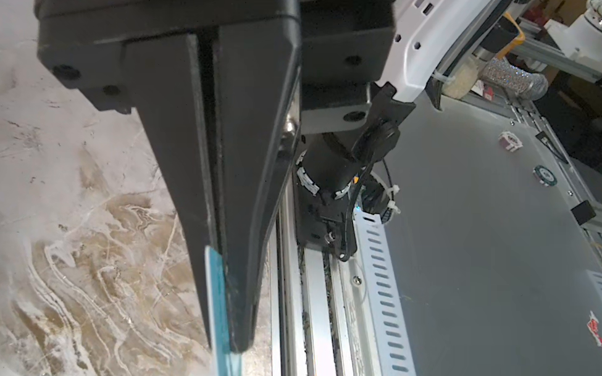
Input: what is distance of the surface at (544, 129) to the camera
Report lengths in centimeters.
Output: Estimated at 92.4 cm.
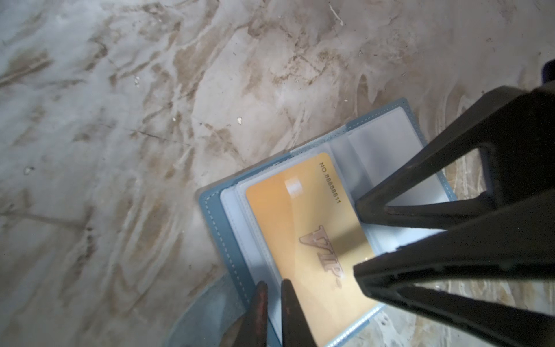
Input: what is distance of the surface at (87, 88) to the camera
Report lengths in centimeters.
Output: Estimated at 10.3 cm.
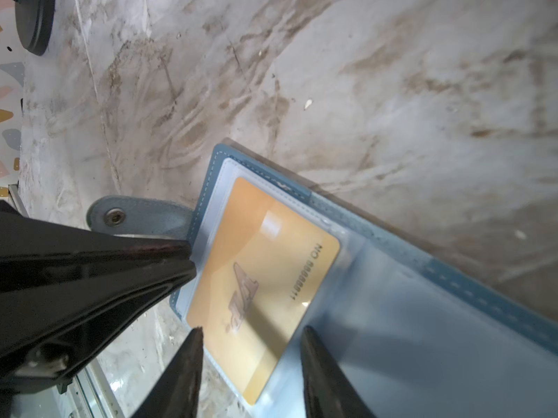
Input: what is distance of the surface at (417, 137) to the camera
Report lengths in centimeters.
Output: Estimated at 8.1 cm.
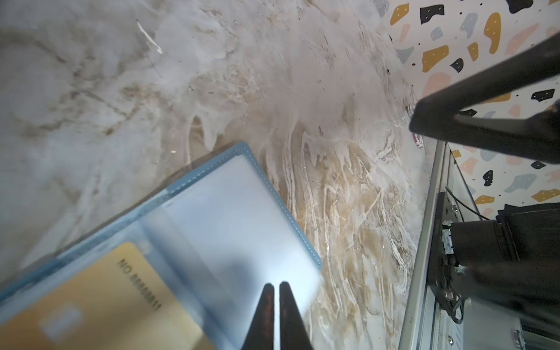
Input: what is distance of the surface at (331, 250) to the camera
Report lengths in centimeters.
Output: Estimated at 16.5 cm.
